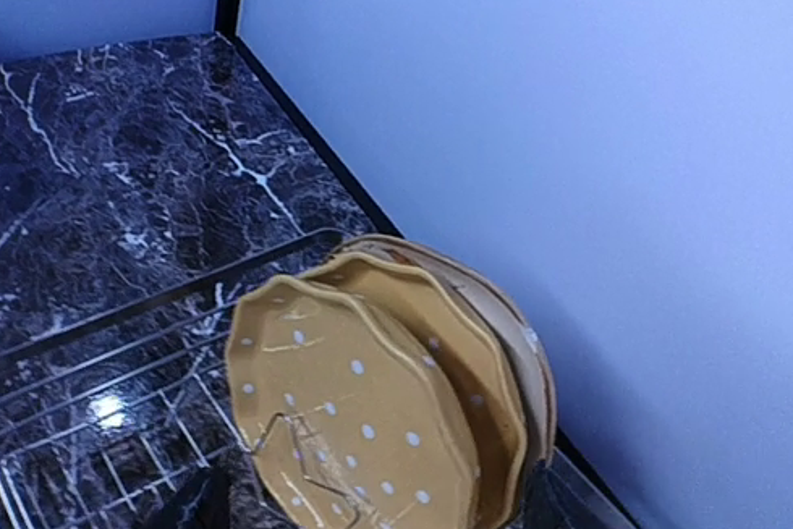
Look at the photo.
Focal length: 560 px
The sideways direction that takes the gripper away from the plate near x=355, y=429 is right.
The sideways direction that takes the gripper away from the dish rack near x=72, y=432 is right.
